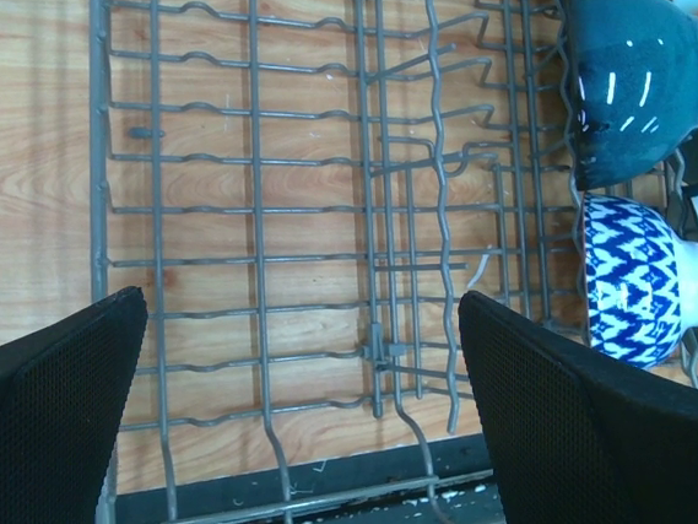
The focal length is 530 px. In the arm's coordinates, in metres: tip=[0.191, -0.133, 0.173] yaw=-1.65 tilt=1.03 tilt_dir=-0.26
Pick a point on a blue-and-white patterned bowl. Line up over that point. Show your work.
Blue-and-white patterned bowl: at (637, 328)
Going straight down, the gripper lands at: (216, 300)
Error right in the picture ≈ 0.209 m
Error up in the picture ≈ -0.010 m
Picture right, in the arm's axes = (cos(yaw), sin(yaw)) = (cos(-1.65), sin(-1.65)) = (-0.079, -0.997)
Picture up, in the arm's axes = (-sin(yaw), cos(yaw)) = (0.997, -0.079)
Move = error right × picture right + error up × picture up = 0.209 × (-0.079, -0.997) + (-0.010) × (0.997, -0.079) = (-0.026, -0.208) m
Goal = tip + move = (0.191, -0.133) + (-0.026, -0.208) = (0.165, -0.341) m
Length of the move = √((-0.026)² + (-0.208)²) = 0.210 m
Already lined up (within 0.02 m)? 0.210 ≥ 0.02, so no
